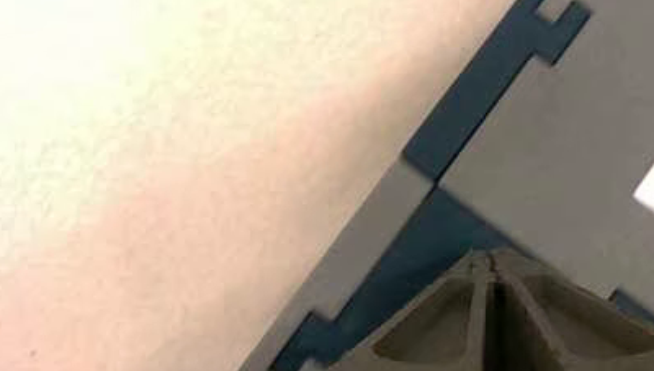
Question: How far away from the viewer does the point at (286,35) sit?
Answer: 0.249m.

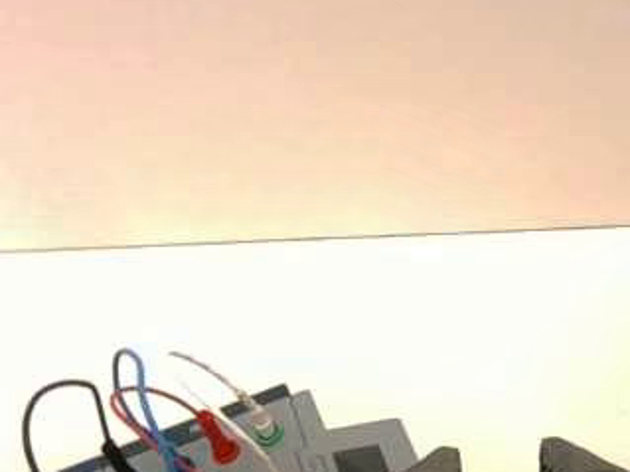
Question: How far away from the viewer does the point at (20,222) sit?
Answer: 0.739m.

